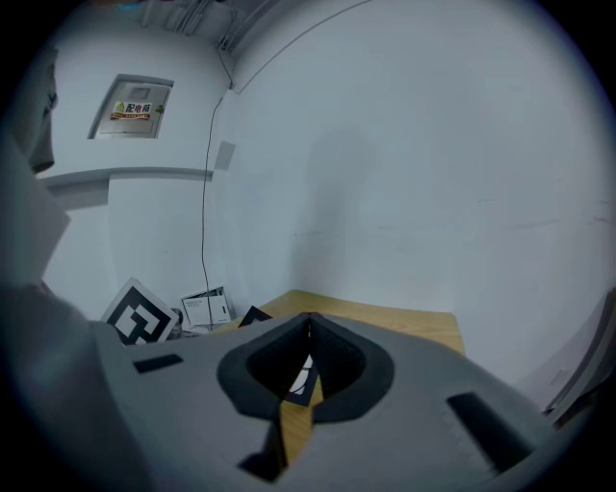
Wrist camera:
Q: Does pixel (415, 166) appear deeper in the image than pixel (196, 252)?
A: No.
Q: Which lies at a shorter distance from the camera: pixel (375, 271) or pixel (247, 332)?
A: Pixel (247, 332).
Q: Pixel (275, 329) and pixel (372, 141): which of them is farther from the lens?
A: Pixel (372, 141).
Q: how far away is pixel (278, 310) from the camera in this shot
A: About 461 mm.
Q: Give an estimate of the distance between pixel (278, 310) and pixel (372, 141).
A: About 608 mm.
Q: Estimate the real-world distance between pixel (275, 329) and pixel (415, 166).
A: About 442 mm.
